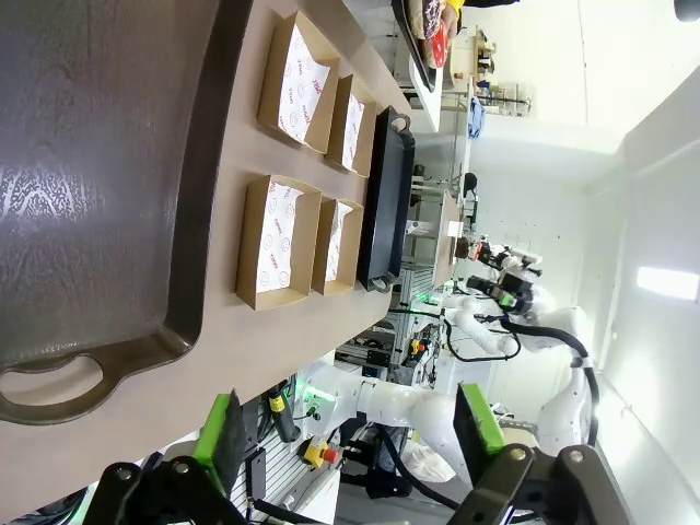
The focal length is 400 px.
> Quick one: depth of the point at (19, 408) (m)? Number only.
0.165
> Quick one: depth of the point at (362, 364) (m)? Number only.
2.458
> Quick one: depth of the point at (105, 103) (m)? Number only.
0.218
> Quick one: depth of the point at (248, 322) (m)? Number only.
0.445
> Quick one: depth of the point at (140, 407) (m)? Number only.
0.294
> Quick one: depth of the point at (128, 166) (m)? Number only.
0.251
